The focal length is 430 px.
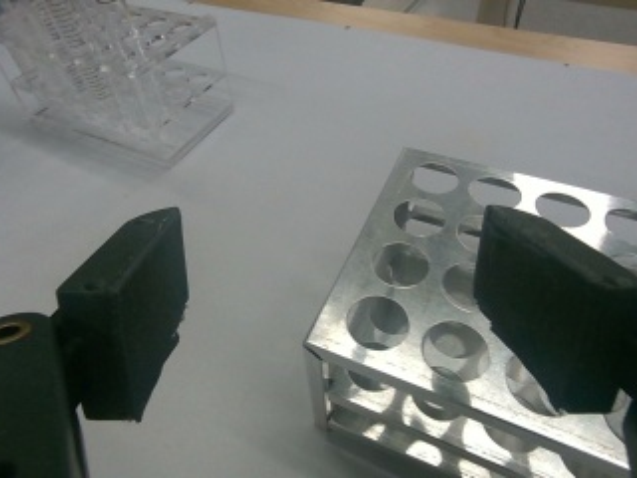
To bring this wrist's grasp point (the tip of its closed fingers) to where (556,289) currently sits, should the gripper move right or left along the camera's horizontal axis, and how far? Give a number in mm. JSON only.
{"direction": "right", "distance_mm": 39}

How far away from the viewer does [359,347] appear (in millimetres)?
127

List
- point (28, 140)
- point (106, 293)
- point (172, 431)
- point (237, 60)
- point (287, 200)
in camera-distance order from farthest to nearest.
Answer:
point (237, 60), point (28, 140), point (287, 200), point (172, 431), point (106, 293)

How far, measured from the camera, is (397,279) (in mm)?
150

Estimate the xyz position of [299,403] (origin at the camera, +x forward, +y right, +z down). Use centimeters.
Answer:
(19.0, -0.8, 7.2)

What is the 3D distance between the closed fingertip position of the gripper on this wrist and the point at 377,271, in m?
0.036

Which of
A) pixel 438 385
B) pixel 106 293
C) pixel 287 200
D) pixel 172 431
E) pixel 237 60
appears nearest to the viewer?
pixel 106 293

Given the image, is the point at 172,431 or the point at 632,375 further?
the point at 172,431

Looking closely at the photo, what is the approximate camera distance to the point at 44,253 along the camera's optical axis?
0.249 metres

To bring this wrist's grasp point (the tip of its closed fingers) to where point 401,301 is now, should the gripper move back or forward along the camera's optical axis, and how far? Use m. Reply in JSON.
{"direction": "forward", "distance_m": 0.022}

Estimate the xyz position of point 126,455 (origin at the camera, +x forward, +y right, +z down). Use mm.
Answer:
(176, -80, 90)

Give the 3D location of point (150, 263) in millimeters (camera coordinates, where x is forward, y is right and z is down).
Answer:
(80, -32, 5)

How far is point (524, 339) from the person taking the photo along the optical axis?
88 mm

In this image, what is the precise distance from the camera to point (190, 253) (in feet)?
0.809

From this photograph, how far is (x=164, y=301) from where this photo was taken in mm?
86

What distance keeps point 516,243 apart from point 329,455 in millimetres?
128

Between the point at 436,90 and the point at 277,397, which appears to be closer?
the point at 277,397

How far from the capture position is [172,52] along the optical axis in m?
0.265

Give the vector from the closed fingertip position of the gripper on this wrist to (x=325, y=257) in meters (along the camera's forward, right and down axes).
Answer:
(0.130, 0.000, 0.004)

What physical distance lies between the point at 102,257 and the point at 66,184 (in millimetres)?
256

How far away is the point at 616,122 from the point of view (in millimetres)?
314

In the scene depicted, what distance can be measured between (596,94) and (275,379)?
32.2 centimetres

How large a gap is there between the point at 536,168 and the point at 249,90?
22.7 cm

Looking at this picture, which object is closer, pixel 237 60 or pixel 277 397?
pixel 277 397

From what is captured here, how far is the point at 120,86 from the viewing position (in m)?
0.266

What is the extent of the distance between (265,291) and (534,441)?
0.145 meters

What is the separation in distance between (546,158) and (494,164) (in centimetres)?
3.5
